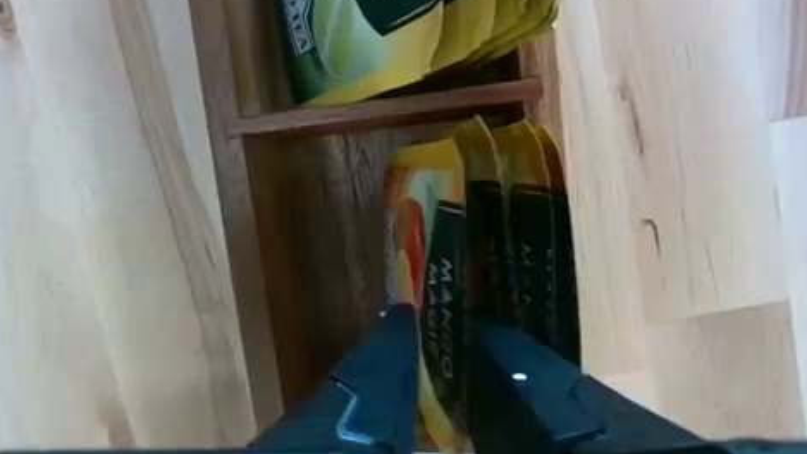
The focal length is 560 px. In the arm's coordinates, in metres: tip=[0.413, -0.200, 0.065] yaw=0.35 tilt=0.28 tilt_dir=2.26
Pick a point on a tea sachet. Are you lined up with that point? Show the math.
Tea sachet: at (441, 286)
Where the gripper would land: (448, 333)
Offset right in the image ~ -0.002 m
Offset up in the image ~ 0.010 m
Image right, in the arm's axes = (cos(yaw), sin(yaw)) = (cos(0.35), sin(0.35)) = (0.939, 0.343)
Image up, in the arm's axes = (-sin(yaw), cos(yaw)) = (-0.343, 0.939)
Move = offset right * image right + offset up * image up = -0.002 * (0.939, 0.343) + 0.010 * (-0.343, 0.939) = (-0.005, 0.009) m
Target = tip + move = (0.413, -0.200) + (-0.005, 0.009) = (0.408, -0.191) m
Length of the move = sqrt((-0.005)**2 + 0.009**2) = 0.010 m
Lined up (within 0.02 m)? 0.010 < 0.02, so yes
